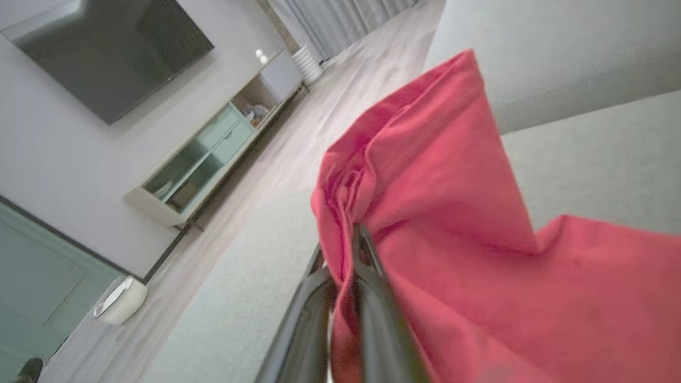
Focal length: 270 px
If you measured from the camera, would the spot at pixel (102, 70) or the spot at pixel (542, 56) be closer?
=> the spot at pixel (542, 56)
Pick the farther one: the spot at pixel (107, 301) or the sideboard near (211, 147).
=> the sideboard near (211, 147)
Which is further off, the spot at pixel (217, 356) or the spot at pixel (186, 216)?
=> the spot at pixel (186, 216)
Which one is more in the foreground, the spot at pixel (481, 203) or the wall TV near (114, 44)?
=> the spot at pixel (481, 203)
